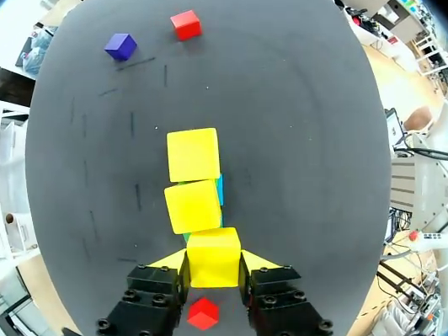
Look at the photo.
The purple cube at pixel (120, 46) is the target. Does the yellow cube at pixel (193, 149) need to go farther from the camera or closer to it to reach it? Answer with one word. farther
What horizontal direction, left or right, takes the yellow cube at pixel (193, 149) to the purple cube at pixel (120, 46) in this picture? left
For reaching the yellow cube at pixel (193, 149), does the purple cube at pixel (120, 46) go up or down in the picture? down
Does the yellow cube at pixel (193, 149) have a width below 7 centimeters? True or false? True.
